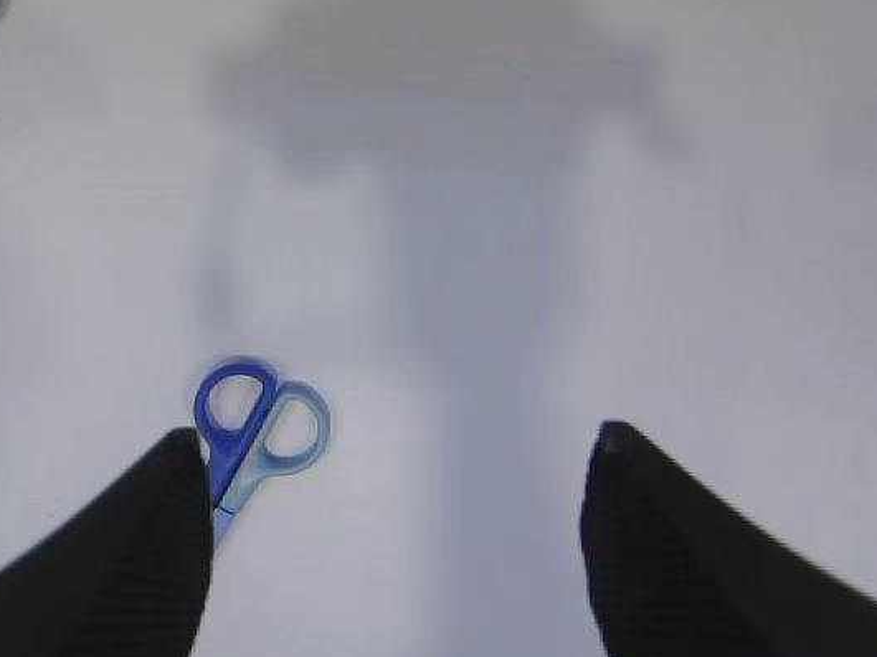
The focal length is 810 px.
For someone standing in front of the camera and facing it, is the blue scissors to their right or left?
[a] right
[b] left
a
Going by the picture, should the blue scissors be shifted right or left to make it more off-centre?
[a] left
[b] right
a
